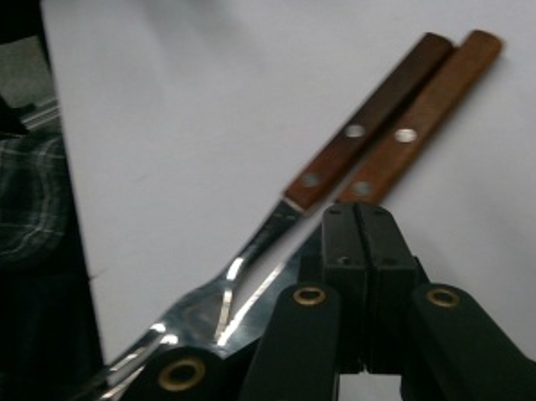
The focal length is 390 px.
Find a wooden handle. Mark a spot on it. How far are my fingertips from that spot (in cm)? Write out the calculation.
Where the fingertips would meet: pixel (345, 225), depth: about 11.2 cm
Wooden handle: pixel (313, 184), depth: about 14.4 cm
Ahead = object depth - fingertip depth = 14.4 - 11.2 = 3.2 cm
Right of the fingertips: about -0.9 cm
Down from the fingertips: about -1.3 cm
Total distance = sqrt(ahead^2 + right^2 + down^2) = sqrt(3.2^2 + (-0.9)^2 + (-1.3)^2) = 3.6 cm
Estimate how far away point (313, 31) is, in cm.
19.5
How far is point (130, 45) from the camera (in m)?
0.214
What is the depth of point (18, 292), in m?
0.202
